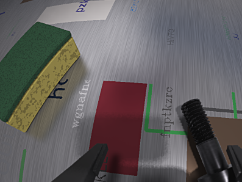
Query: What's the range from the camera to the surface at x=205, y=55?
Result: 15.5 cm
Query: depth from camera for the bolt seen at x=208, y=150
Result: 9.3 cm
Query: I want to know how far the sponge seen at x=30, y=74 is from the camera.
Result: 13.4 cm
